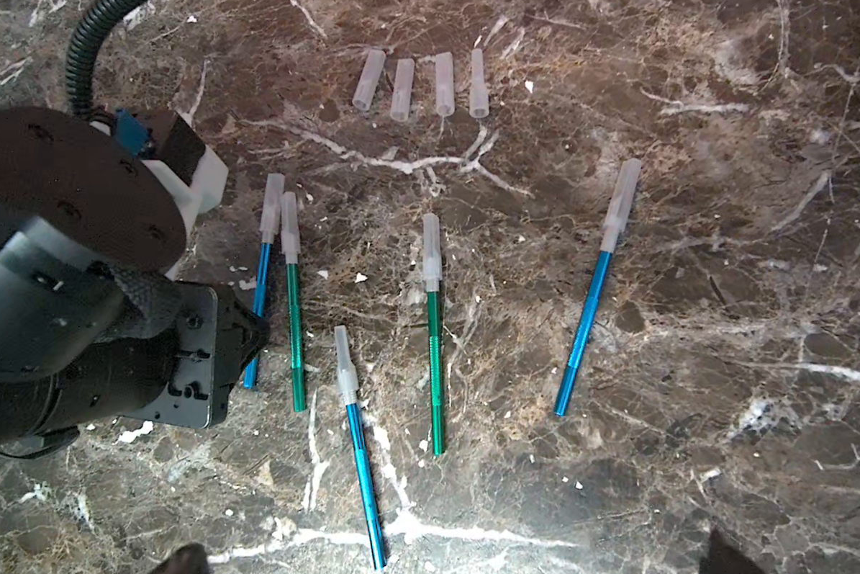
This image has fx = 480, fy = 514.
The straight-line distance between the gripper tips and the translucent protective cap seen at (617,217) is 9.1 in.
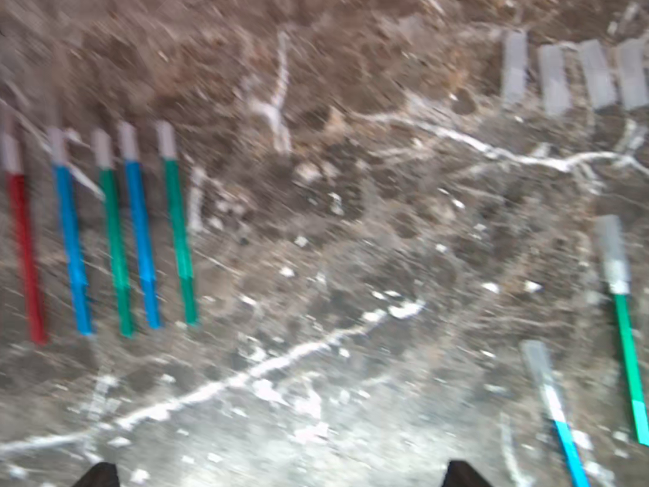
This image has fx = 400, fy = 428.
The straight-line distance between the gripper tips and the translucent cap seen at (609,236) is 10.8 in.
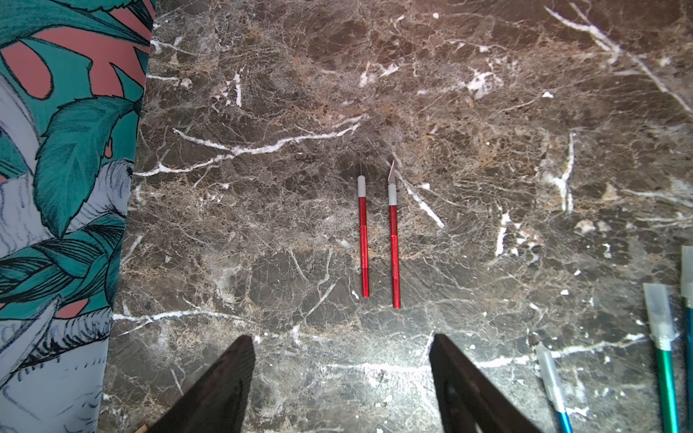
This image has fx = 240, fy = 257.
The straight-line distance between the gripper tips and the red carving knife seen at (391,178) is 7.2 in.
